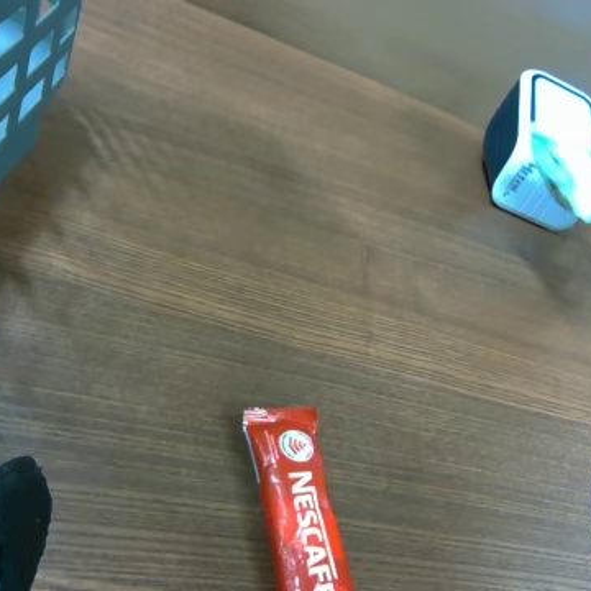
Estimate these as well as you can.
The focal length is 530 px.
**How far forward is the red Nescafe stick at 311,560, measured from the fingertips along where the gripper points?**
about 0.058 metres

